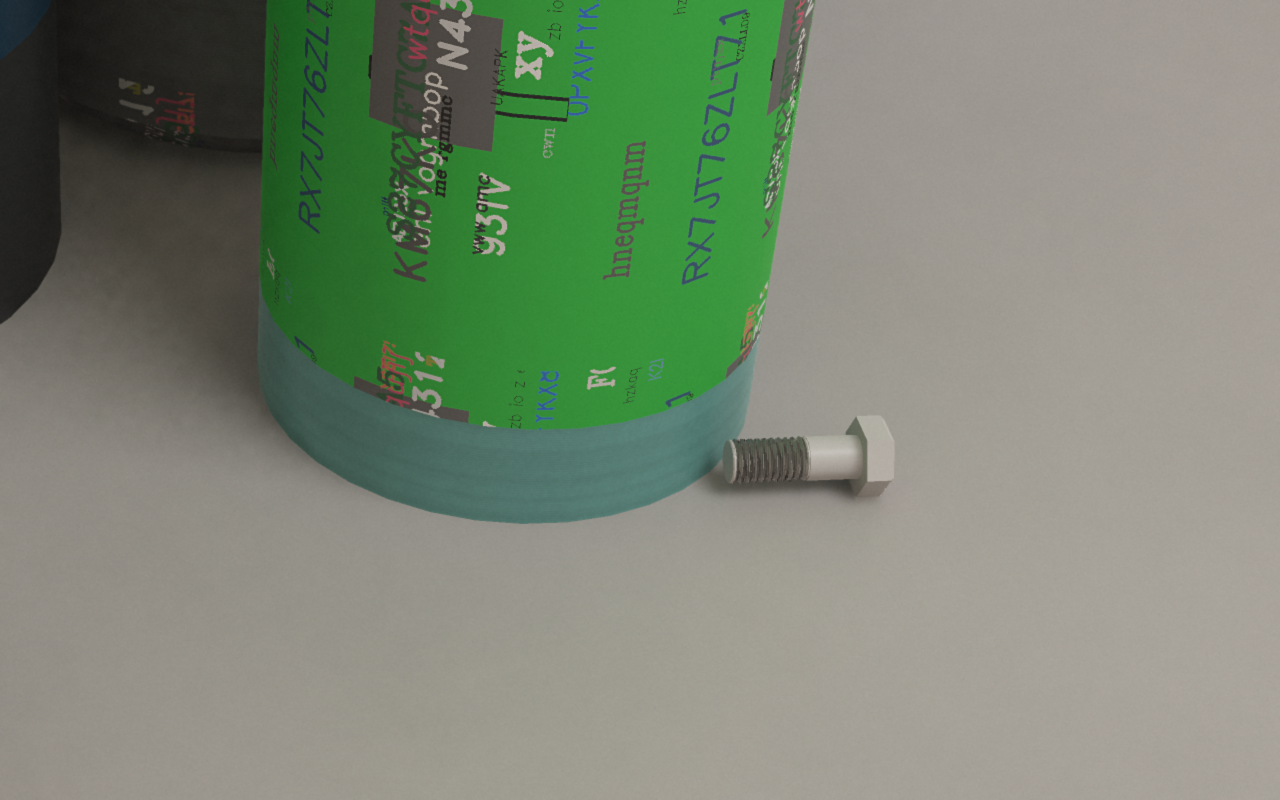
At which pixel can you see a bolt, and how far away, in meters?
[818, 457], 0.339 meters

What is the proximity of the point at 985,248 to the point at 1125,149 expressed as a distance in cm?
4.5

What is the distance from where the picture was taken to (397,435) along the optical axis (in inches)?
12.84

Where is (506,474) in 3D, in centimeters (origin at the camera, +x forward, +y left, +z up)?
(32.6, 1.7, -0.9)

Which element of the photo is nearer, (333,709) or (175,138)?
(333,709)

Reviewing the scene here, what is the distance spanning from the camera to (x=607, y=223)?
1.006 ft

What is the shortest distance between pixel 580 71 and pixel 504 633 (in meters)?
0.07

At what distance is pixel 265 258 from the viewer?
1.101ft

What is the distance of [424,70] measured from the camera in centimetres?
29.6

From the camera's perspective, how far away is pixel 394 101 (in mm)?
300

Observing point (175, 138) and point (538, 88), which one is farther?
point (175, 138)

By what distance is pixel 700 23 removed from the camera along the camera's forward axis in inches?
11.64

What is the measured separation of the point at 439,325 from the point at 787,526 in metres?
0.06

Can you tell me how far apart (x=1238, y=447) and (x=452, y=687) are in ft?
0.41

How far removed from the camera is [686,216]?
0.31 meters

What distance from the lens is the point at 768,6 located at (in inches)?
11.91

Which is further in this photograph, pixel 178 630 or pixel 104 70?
pixel 104 70

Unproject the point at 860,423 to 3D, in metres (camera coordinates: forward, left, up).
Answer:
(0.341, -0.029, -0.003)
